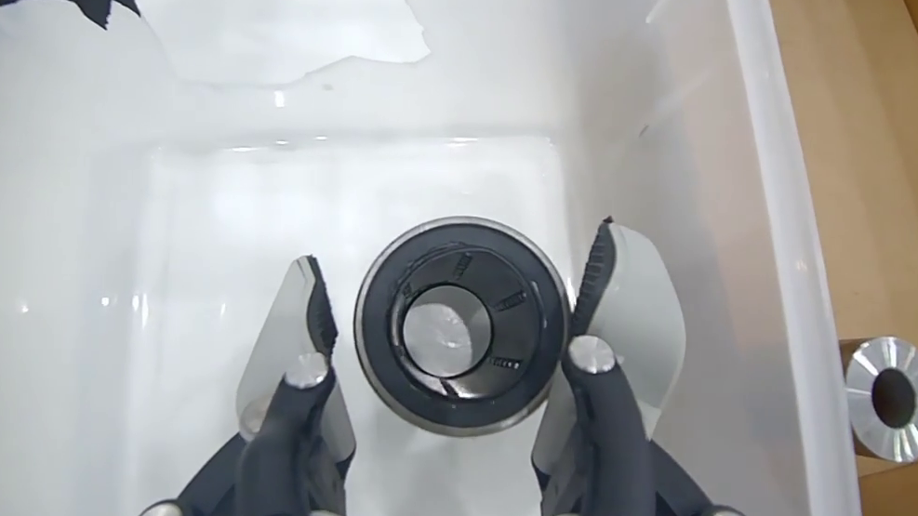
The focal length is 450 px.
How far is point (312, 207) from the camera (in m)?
0.17
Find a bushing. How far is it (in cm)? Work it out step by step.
Location: (893, 399)
Opposite edges: (886, 336), (901, 463)
Size in pixels = √((901 − 886)² + (463 − 336)²) = 128 px
True size ≈ 3.8 cm
Distance = focal length × true size ÷ size in pixels = 450 × 3.8 ÷ 128 = 13.4 cm
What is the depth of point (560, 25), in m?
0.13
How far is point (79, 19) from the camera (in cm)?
11.0
